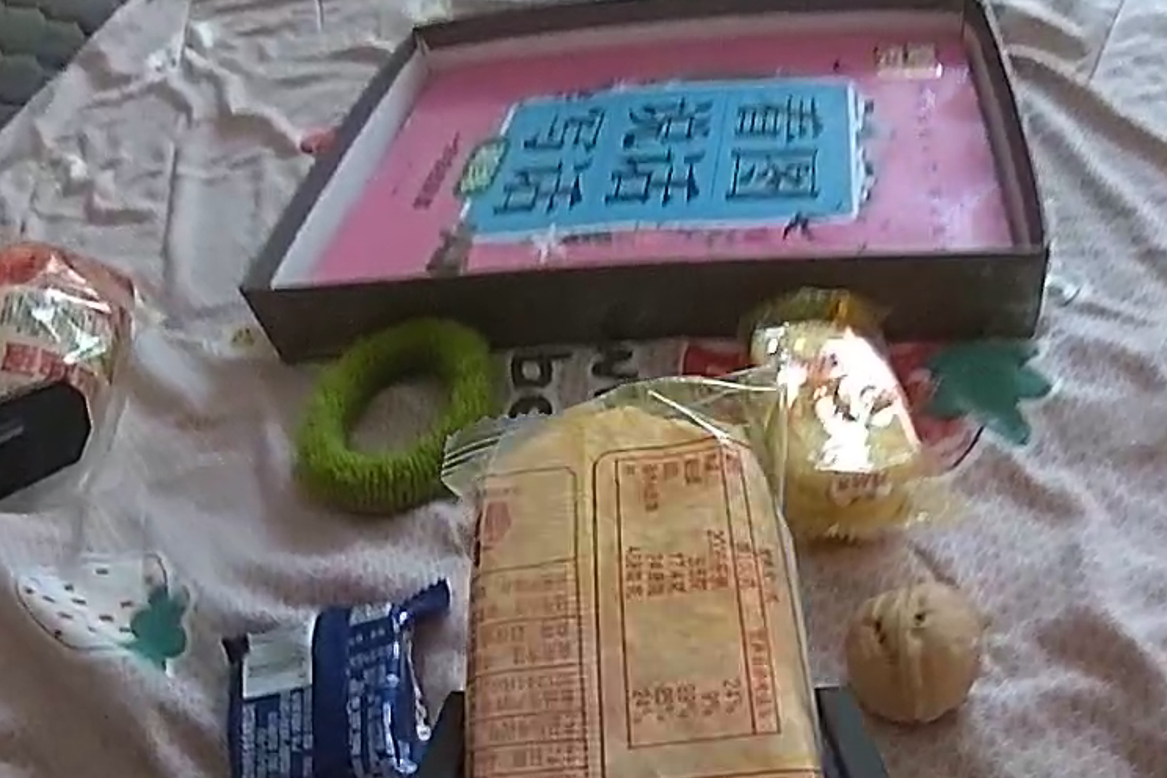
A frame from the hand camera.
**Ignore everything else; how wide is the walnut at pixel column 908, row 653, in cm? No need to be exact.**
Approx. 3 cm

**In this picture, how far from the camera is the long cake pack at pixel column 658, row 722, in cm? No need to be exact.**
Approx. 10 cm

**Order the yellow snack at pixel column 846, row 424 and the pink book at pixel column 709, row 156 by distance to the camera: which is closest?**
The yellow snack

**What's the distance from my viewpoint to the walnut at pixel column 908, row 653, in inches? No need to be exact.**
Approx. 8 in

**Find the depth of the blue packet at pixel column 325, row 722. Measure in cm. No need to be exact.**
Approx. 23 cm

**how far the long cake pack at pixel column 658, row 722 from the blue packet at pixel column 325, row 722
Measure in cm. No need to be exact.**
Approx. 16 cm

